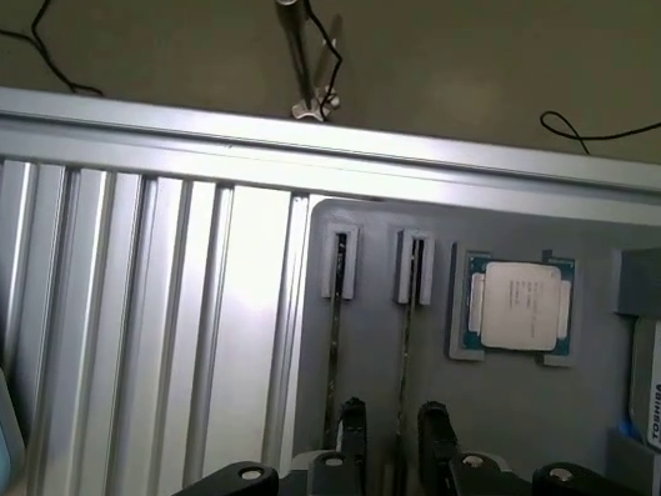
The 3D distance between the spot at pixel column 532, row 329 and the ram at column 405, row 356 comes to 2.5 inches.
The ram at column 405, row 356 lies at roughly 9.5 inches from the camera.
Between the spot at pixel column 201, row 279 and the spot at pixel column 345, row 476, the one that comes first in depth is the spot at pixel column 345, row 476.
Between the spot at pixel column 189, row 46 and the spot at pixel column 390, row 339, the greater distance from the camera belongs to the spot at pixel column 189, row 46.
